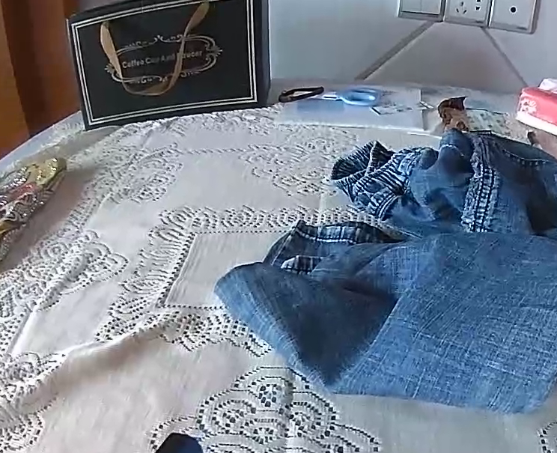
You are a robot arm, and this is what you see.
the spot at pixel (440, 53) range from camera:
31.1 in
direct distance the spot at pixel (396, 426)–the spot at pixel (440, 53):
29.5 in
sensor-to-spot at pixel (460, 141) distance:
12.4 in
the spot at pixel (396, 426) or the spot at pixel (367, 156) farther away:
The spot at pixel (367, 156)
true distance the spot at pixel (240, 186) to the spot at pixel (367, 156):
5.3 in
the spot at pixel (513, 192) to the spot at pixel (466, 202) straight line:
1.4 in
nearer item, the spot at pixel (513, 192) vs the spot at pixel (240, 186):
The spot at pixel (513, 192)
